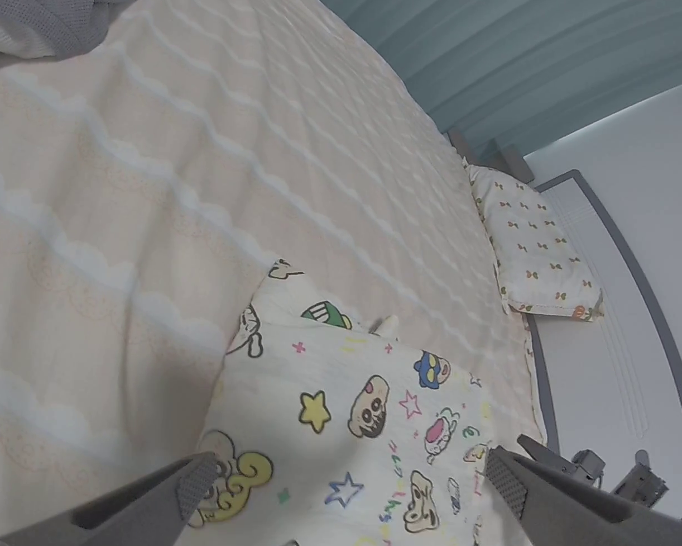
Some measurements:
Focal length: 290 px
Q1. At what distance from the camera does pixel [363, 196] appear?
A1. 365 mm.

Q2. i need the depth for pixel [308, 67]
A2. 439 mm.

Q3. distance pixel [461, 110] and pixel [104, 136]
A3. 1606 mm.

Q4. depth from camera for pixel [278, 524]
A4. 99 mm.

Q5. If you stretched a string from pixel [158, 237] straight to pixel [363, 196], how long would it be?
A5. 258 mm.

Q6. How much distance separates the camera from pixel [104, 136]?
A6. 155 mm.

